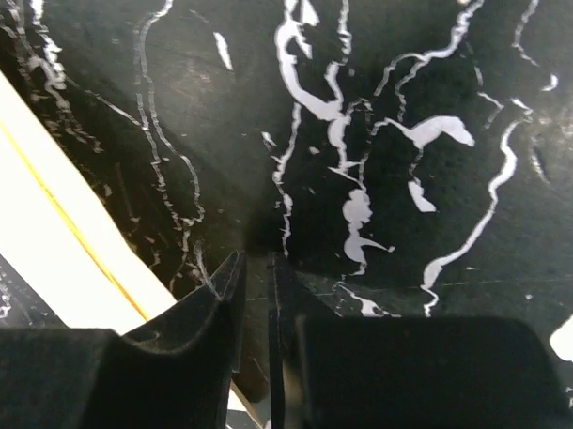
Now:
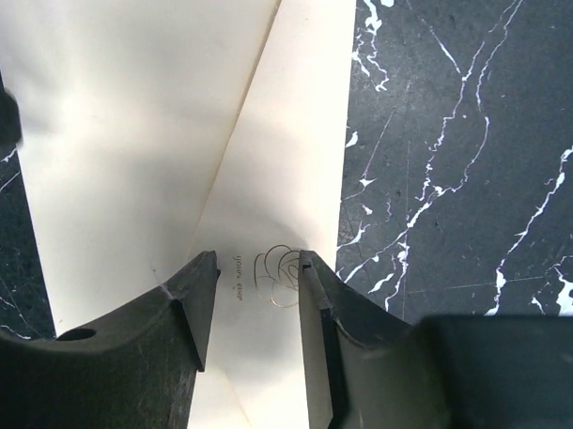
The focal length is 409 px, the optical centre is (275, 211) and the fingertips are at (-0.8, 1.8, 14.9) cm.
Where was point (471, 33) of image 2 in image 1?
[125, 89]
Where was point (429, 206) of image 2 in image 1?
[190, 234]
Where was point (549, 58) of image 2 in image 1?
[200, 91]
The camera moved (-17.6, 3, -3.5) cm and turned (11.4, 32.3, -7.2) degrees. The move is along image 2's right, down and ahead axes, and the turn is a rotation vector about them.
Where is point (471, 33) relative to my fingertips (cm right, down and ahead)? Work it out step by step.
In image 1: (125, 89)
Lens distortion: small
Without the rotation = (125, 89) rotated by (-11.4, -32.3, 7.2) degrees = (-208, 94)
Parallax in x = -208 - 471 = -679 px
Pixels from centre = -208 - 275 = -483 px
Depth = (focal length · move right - pixels from centre · move ahead) / parallax = (409 · (-17.6) - (-483) · (-3.5)) / (-679) = (-7198.4 - 1690.5) / (-679) = -8888.9 / (-679) = 13.1 cm
Right of the camera = (x - centre x) · depth / focal length = (471 - 275) · 13.1 / 409 = 6.3 cm
Down from the camera = (y - centre y) · depth / focal length = (33 - 211) · 13.1 / 409 = -5.7 cm
Offset = (right, down, depth) - fingertips = (6.3, -5.7, 13.1) - (-0.8, 1.8, 14.9) = (7.1, -7.5, -1.8) cm
Is that point where the fingertips would close? no
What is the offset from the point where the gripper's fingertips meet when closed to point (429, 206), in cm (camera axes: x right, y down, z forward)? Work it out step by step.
In image 1: (190, 234)
Lens distortion: small
Without the rotation = (190, 234) rotated by (-11.4, -32.3, 7.2) degrees = (-141, 310)
Parallax in x = -141 - 429 = -570 px
Pixels from centre = -141 - 275 = -416 px
Depth = (focal length · move right - pixels from centre · move ahead) / parallax = (409 · (-17.6) - (-416) · (-3.5)) / (-570) = (-7198.4 - 1456) / (-570) = -8654.4 / (-570) = 15.2 cm
Right of the camera = (x - centre x) · depth / focal length = (429 - 275) · 15.2 / 409 = 5.7 cm
Down from the camera = (y - centre y) · depth / focal length = (206 - 211) · 15.2 / 409 = -0.2 cm
Offset = (right, down, depth) - fingertips = (5.7, -0.2, 15.2) - (-0.8, 1.8, 14.9) = (6.5, -2.0, 0.3) cm
Is that point where the fingertips would close? no
